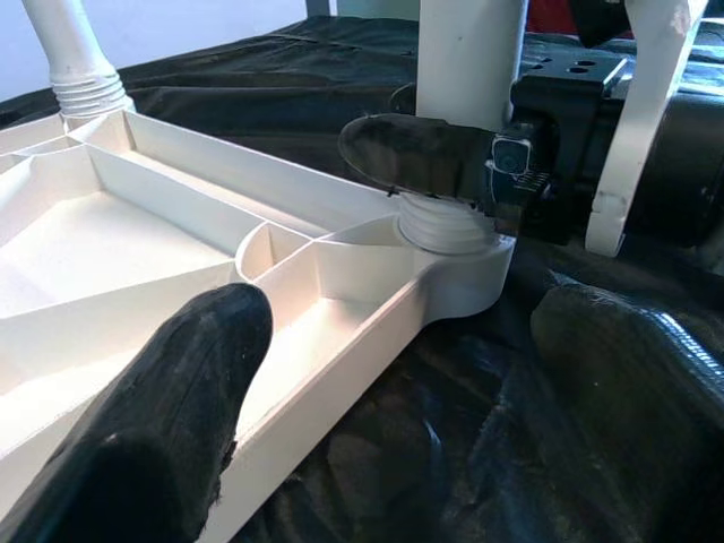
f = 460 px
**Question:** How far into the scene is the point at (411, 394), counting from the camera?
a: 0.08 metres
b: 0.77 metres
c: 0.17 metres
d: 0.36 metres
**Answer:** c

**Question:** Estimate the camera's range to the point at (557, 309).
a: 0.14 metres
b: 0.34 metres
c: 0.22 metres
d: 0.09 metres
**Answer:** d

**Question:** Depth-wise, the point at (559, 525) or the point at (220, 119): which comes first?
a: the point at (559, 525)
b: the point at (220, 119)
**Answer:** a

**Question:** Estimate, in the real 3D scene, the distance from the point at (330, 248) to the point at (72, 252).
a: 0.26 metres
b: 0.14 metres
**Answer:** b

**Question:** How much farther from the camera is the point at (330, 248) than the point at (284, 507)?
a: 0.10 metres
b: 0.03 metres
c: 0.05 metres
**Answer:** c

